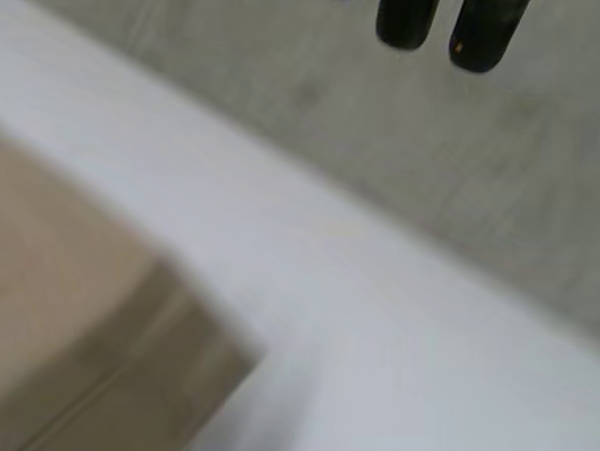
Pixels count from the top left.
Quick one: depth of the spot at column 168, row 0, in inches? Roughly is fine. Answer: 26 in
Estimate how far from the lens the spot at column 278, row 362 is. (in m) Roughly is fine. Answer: 0.35 m
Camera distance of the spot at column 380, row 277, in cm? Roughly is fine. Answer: 53 cm
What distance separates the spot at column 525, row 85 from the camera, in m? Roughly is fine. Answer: 0.60 m
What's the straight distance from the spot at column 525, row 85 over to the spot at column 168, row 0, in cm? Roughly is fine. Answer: 37 cm
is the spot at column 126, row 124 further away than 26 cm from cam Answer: yes
